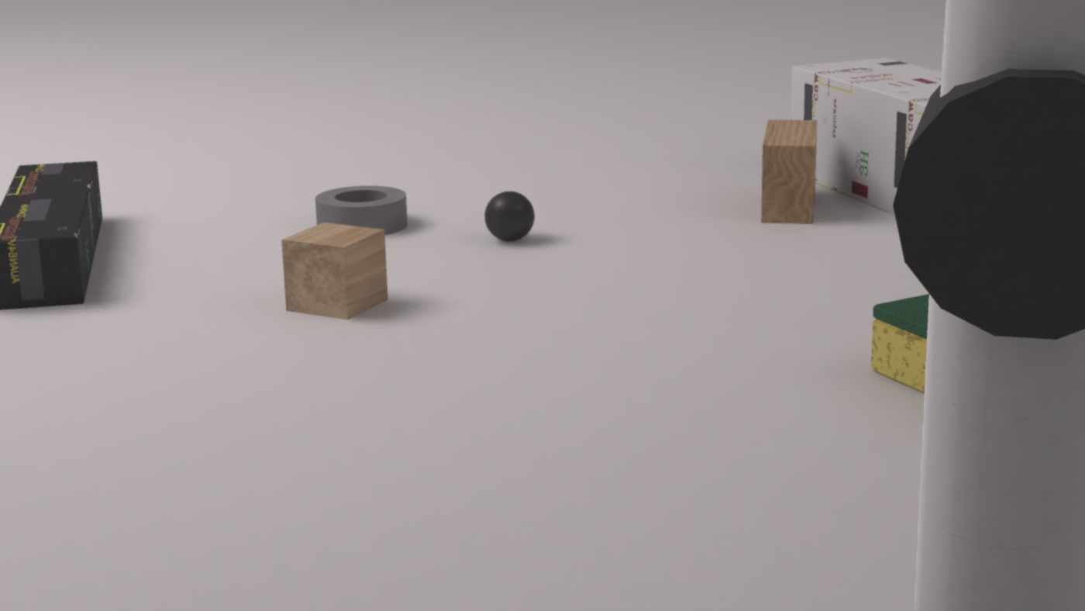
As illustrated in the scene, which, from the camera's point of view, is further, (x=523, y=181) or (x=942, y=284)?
(x=523, y=181)

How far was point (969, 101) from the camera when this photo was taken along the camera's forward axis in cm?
37.8

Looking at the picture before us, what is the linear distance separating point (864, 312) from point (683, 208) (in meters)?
0.235

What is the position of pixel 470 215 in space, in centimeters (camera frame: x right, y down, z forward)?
(-4.5, -5.6, 107.7)

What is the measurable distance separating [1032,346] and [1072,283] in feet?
0.074

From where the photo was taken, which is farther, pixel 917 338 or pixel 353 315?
pixel 353 315

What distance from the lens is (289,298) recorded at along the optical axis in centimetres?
89.0

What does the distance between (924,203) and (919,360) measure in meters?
0.378

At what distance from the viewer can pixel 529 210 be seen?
1.005 meters

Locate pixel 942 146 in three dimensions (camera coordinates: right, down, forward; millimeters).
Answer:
(89, -35, 382)

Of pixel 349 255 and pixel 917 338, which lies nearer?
pixel 917 338

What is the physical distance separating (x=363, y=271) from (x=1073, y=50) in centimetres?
54.8

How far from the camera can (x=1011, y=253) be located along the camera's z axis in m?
0.385

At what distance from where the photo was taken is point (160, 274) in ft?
3.165

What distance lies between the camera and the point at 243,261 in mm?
986

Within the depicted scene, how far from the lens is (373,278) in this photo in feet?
2.931

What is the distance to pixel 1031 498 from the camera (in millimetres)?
410
